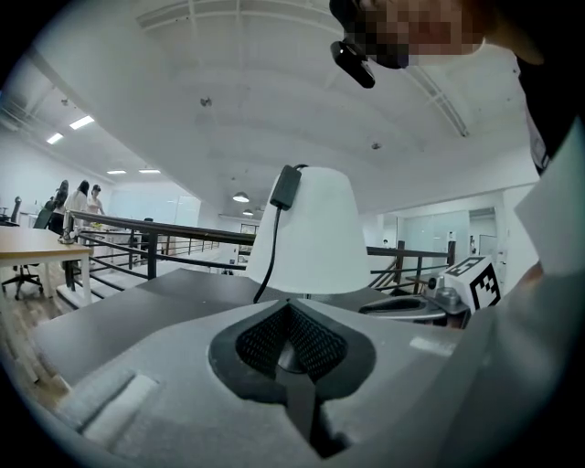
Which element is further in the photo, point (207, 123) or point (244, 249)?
point (244, 249)

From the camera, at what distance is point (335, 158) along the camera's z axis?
3984mm

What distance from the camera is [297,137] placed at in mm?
3327

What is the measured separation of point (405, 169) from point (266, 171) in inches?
188.90

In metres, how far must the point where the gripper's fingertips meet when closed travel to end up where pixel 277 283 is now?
0.06

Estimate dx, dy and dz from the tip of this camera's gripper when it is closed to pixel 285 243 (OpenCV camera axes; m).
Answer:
(-0.016, -0.039, 0.068)

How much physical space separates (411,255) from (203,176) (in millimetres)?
6087

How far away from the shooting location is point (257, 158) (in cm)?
438.9

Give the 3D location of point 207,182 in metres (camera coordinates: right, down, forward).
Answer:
(-3.342, -2.001, 4.778)

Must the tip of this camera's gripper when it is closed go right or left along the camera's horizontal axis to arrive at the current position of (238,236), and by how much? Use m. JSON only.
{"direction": "left", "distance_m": 0.394}

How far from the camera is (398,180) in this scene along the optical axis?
11.276ft

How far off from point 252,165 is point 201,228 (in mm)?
4720

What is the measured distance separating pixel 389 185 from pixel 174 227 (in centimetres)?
518.0

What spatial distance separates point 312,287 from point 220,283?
2.299 feet

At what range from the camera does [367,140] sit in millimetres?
2964

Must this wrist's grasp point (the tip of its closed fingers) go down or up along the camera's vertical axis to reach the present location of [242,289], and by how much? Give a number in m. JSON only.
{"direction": "down", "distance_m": 0.240}

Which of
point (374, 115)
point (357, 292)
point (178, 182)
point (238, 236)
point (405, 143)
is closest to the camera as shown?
point (357, 292)

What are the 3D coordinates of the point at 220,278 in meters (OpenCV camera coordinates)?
(-0.436, 0.280, 0.772)

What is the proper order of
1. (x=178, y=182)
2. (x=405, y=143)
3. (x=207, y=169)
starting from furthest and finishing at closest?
(x=207, y=169), (x=178, y=182), (x=405, y=143)

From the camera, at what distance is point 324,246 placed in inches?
6.84

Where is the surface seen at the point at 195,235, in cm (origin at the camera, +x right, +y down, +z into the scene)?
(-69.9, 1.8, 88.2)

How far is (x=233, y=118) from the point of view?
269.0 cm

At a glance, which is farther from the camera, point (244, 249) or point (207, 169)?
point (244, 249)

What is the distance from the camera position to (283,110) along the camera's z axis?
8.143 ft

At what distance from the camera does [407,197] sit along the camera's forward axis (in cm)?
323.9

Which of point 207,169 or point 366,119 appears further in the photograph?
point 207,169

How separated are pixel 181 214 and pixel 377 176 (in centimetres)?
779.8
